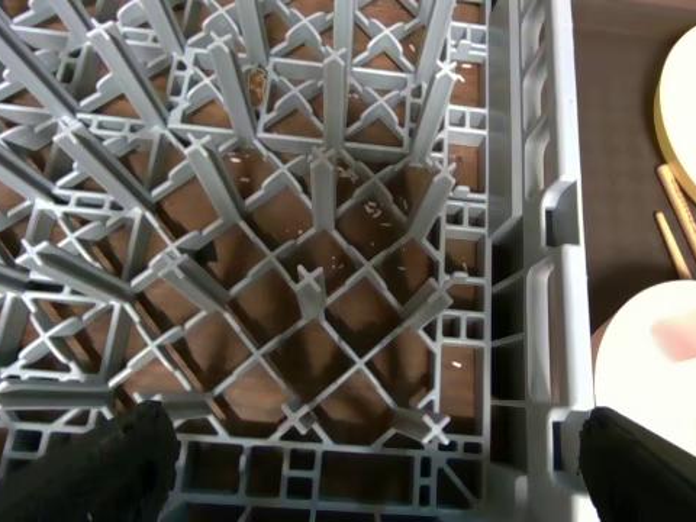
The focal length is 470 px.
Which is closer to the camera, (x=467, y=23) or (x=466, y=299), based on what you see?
(x=466, y=299)

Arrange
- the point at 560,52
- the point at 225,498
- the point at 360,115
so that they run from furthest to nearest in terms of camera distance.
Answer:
the point at 360,115
the point at 225,498
the point at 560,52

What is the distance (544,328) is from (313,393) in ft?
0.416

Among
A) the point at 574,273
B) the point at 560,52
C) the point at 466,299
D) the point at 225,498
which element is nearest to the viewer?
the point at 574,273

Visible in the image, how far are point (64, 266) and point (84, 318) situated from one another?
6.6cm

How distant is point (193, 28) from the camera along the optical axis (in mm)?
318

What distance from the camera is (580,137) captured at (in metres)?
0.310

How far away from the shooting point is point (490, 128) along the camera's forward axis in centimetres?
29.5

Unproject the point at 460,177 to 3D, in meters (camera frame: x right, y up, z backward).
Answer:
(0.072, 0.054, -0.299)

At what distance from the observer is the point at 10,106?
0.291 meters

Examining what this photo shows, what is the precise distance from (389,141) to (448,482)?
8.00 inches

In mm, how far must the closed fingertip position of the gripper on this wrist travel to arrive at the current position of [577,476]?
126

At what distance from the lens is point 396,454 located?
24.5 centimetres

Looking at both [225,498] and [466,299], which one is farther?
[466,299]

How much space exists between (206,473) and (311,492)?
2.18 inches

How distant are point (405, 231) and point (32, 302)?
20.9 centimetres

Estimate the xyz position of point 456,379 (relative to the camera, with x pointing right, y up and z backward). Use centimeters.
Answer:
(6.2, -6.7, -26.5)

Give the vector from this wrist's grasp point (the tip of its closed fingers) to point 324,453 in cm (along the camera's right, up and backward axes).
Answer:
(-1.7, -6.7, -15.4)

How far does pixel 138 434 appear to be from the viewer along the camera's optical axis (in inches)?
3.46

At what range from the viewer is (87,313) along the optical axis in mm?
263

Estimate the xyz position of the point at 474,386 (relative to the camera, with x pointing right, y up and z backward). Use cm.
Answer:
(7.2, -7.1, -26.4)

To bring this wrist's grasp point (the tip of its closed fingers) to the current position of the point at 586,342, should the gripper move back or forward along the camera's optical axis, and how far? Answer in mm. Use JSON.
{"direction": "forward", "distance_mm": 84}

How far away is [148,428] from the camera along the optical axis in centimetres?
9.2

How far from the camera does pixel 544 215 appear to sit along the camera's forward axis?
215 millimetres

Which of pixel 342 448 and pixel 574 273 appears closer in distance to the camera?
pixel 574 273

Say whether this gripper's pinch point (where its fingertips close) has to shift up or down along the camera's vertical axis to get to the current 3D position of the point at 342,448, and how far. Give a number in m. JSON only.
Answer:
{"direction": "down", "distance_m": 0.063}

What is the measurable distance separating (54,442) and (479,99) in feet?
1.047
